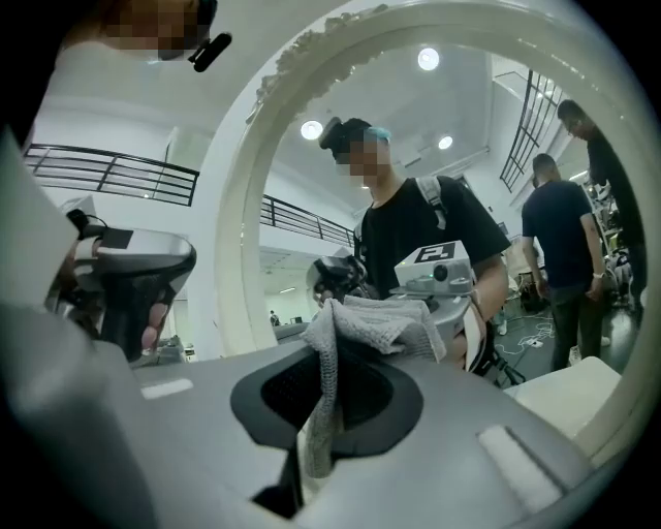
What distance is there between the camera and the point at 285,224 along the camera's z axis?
329.3 centimetres

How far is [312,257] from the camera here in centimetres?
385.6

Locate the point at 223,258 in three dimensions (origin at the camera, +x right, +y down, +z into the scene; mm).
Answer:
(-166, -5, 213)

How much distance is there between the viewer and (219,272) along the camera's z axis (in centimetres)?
20.9

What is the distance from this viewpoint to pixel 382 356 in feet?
0.254

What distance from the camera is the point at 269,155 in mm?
243

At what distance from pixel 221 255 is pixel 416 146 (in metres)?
5.430

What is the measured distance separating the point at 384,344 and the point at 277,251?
3.244 m

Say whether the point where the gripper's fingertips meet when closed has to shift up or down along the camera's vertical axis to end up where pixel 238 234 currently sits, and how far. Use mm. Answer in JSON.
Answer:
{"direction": "up", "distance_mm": 98}

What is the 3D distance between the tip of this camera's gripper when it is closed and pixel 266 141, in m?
0.315

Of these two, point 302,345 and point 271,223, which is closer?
point 302,345

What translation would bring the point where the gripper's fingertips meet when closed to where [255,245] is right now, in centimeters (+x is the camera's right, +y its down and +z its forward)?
(-12.1, -8.1, 14.1)

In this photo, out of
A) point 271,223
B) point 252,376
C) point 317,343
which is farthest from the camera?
point 271,223

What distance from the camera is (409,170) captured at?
4.361 m

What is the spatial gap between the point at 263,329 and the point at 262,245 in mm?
2768

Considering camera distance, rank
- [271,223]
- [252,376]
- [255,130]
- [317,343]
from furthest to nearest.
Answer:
1. [271,223]
2. [255,130]
3. [317,343]
4. [252,376]

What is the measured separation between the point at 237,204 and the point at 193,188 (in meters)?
2.978

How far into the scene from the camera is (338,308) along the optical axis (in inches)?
3.87

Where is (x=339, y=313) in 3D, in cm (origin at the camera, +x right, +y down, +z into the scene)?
(0.5, 3.3, 9.7)

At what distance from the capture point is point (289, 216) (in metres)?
3.432

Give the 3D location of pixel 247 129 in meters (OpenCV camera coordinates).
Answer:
(-0.147, -0.231, 0.205)

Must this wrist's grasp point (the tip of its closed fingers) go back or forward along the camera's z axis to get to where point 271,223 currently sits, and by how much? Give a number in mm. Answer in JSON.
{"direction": "forward", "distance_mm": 2891}

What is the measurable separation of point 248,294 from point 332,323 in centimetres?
17.7

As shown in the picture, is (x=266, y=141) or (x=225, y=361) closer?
(x=225, y=361)

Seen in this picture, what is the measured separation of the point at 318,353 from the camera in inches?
3.35

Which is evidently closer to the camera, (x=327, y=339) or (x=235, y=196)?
(x=327, y=339)

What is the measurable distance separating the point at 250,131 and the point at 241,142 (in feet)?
0.079
